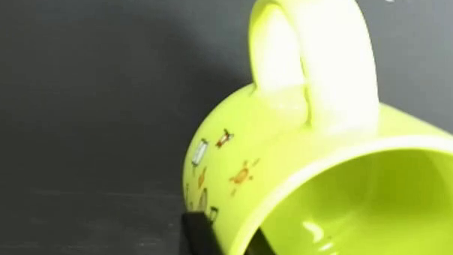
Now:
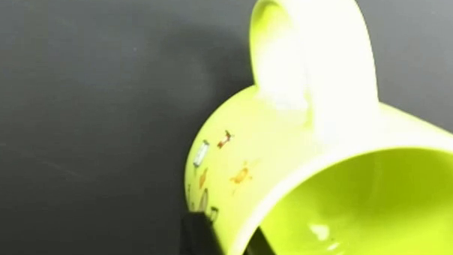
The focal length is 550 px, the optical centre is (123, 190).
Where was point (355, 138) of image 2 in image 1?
moved
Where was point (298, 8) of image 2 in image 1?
moved
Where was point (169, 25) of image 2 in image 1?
out of view
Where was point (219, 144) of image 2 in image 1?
moved
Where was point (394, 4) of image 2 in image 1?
out of view
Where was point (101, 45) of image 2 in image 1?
out of view
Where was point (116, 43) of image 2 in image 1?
out of view
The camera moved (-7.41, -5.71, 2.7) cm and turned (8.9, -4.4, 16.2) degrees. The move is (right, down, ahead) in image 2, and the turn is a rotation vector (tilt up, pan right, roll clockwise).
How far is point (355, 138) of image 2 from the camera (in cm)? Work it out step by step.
Same point in image 1: it moved, so can't triangulate
Estimated depth ≈ 13.4 cm
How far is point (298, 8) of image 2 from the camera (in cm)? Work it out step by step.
Same point in image 1: it moved, so can't triangulate
Estimated depth ≈ 14.7 cm
